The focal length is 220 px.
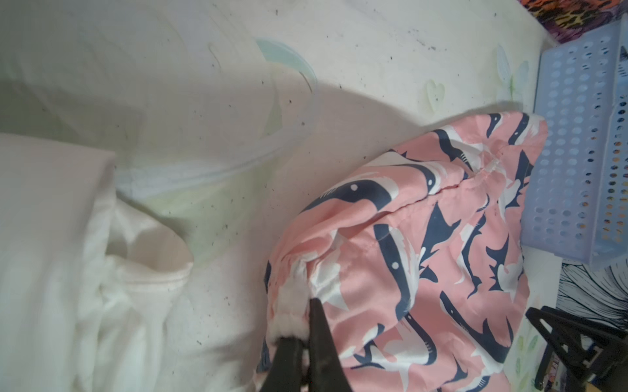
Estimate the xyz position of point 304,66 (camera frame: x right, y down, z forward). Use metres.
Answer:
(-0.002, -0.096, 0.184)

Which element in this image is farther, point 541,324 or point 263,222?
point 541,324

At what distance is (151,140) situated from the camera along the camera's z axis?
5.53 inches

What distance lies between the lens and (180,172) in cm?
14.9

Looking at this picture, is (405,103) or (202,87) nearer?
(202,87)

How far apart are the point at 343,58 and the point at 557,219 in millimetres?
419

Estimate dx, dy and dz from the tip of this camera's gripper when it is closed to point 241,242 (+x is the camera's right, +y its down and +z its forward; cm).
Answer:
(-4.9, -1.2, 7.7)

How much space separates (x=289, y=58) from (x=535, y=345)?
70.8cm

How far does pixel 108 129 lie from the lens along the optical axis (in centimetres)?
13.1

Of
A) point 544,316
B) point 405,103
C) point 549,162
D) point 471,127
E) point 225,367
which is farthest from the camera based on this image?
point 549,162

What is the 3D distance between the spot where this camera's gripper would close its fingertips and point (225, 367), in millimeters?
128

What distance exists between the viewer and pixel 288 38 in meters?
0.176

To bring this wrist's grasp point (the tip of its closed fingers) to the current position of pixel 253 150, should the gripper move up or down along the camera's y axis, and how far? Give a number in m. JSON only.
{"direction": "up", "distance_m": 0.079}

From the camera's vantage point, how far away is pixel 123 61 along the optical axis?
0.432 ft

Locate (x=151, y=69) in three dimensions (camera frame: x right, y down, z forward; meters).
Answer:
(-0.097, -0.070, 0.138)

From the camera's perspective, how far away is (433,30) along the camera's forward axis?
0.826 feet

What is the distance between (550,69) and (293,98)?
0.466 m

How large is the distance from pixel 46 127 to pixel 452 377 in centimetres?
39.2

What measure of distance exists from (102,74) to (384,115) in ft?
0.730

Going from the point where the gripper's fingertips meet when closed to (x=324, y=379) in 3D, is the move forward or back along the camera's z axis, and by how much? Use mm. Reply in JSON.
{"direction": "back", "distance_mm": 36}

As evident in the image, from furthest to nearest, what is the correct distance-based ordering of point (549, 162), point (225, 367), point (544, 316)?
point (549, 162)
point (544, 316)
point (225, 367)

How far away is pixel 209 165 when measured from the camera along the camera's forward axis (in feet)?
0.515

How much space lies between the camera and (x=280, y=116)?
0.583 feet

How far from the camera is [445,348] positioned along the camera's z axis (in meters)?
0.241

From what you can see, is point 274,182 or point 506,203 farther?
point 506,203

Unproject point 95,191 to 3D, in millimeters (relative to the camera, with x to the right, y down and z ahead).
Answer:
(-102, 1, 106)

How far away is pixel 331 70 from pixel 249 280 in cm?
18.1
